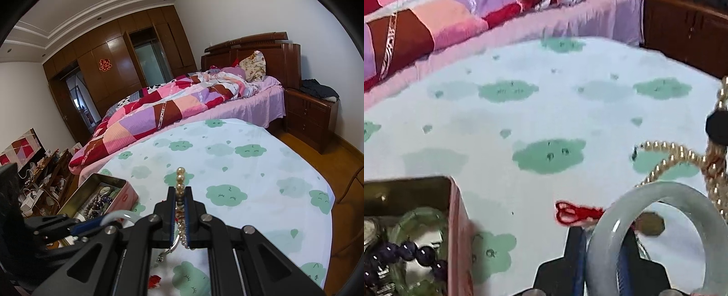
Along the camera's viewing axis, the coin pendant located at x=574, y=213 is 22.9 centimeters out.
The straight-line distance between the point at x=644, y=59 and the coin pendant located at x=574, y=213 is 27.3 centimeters.
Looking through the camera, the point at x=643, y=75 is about 37.6 centimeters away.
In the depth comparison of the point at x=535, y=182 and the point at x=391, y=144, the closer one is the point at x=535, y=182.
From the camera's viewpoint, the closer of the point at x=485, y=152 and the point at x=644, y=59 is the point at x=485, y=152.
